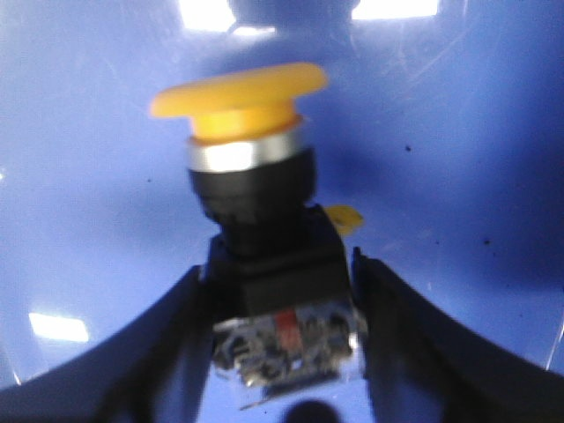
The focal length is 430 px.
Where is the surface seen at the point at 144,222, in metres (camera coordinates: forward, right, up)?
(0.151, -0.048, -0.011)

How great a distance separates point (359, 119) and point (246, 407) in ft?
0.286

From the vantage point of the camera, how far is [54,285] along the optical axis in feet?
0.543

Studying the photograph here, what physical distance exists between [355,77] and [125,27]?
0.067m

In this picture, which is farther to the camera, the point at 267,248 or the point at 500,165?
the point at 500,165

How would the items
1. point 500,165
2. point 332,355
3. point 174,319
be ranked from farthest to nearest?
point 500,165, point 332,355, point 174,319

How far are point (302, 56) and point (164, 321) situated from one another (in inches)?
3.15

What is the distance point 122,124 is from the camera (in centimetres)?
13.6

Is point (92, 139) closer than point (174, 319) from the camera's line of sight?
No

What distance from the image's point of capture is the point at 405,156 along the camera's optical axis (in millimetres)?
135

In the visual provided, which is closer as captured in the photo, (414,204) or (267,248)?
(267,248)

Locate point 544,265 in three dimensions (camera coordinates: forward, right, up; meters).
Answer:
(0.149, 0.089, -0.025)

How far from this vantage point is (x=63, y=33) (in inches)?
4.95

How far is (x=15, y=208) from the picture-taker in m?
0.152

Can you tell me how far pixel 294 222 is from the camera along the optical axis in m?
0.105

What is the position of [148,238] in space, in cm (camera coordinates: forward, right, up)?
(15.4, -4.8, -1.7)

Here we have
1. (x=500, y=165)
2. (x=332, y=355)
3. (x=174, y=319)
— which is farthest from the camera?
(x=500, y=165)

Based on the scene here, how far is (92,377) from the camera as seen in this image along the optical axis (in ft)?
0.224

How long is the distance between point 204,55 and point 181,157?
0.109 ft

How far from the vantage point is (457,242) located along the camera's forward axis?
0.483ft

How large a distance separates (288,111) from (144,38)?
5.5cm

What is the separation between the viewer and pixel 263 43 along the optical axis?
0.123 metres

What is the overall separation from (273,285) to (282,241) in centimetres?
1.1
